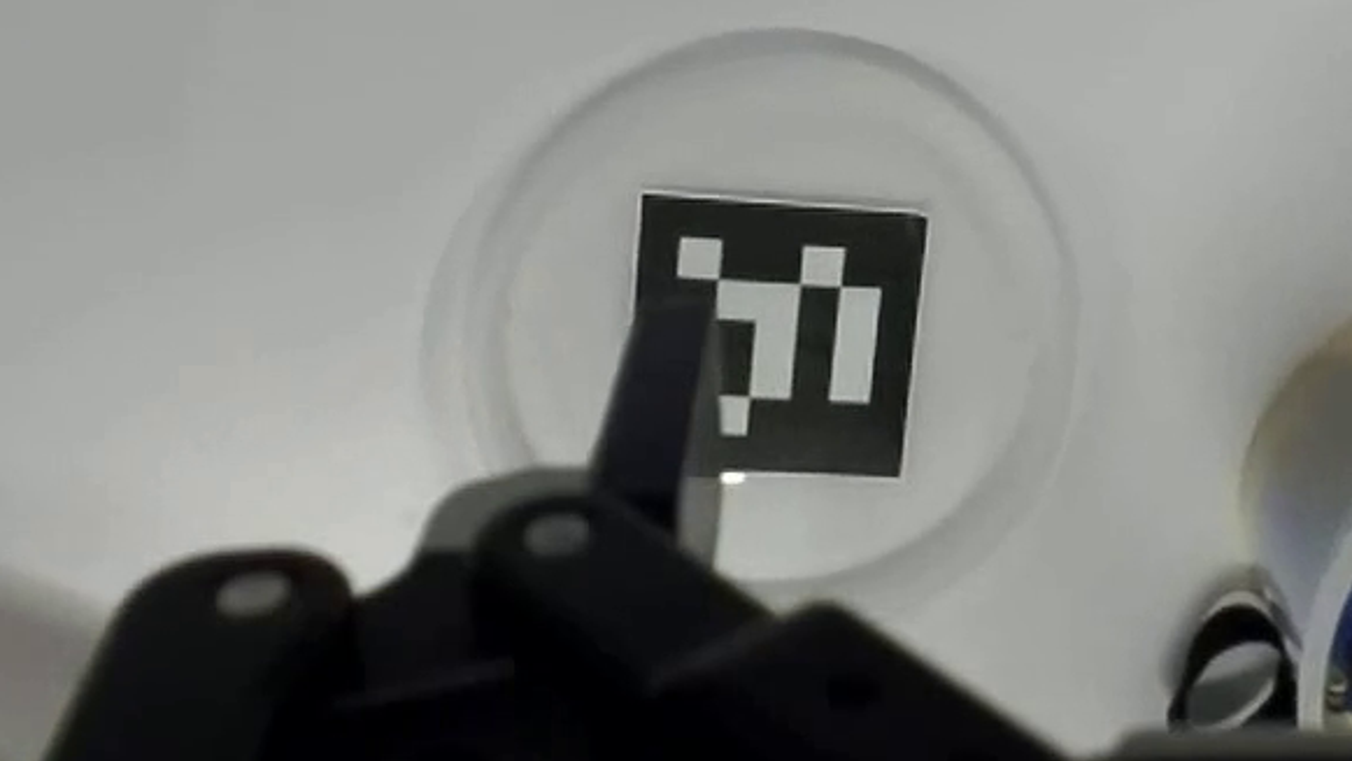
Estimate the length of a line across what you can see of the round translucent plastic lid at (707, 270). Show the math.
Real size ~ 12.3 cm
Edge pixels: (498, 182), (1065, 423)
Apparent size = sqrt((1065 - 498)**2 + (423 - 182)**2) = 616 px
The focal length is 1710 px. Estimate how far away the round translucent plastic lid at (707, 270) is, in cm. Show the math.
Depth = focal length * real size / apparent size = 1710 * 12.3 / 616 = 34.1 cm
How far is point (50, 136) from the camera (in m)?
0.312
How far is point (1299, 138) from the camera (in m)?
0.339
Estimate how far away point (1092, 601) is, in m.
0.358
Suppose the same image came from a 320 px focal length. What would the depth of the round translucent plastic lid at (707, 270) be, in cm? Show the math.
Depth = focal length * real size / apparent size = 320 * 12.3 / 616 = 6.4 cm
